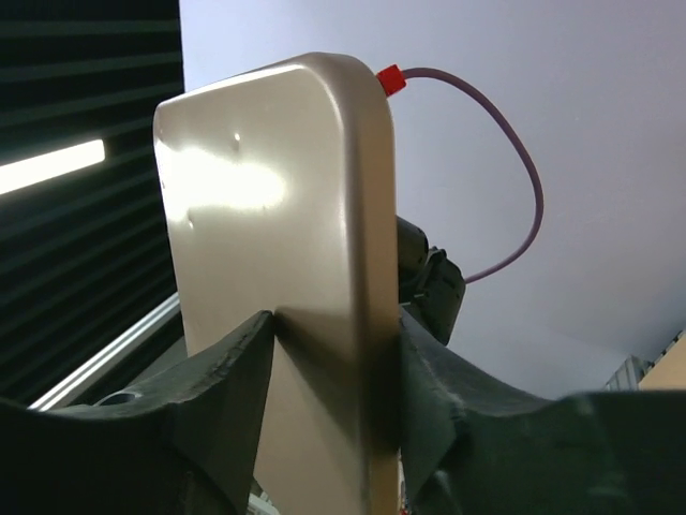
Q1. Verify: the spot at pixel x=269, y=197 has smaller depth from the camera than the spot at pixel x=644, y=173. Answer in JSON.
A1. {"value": true}

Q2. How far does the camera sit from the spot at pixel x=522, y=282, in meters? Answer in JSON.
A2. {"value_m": 0.718}

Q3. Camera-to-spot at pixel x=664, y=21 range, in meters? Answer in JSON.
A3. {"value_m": 0.481}

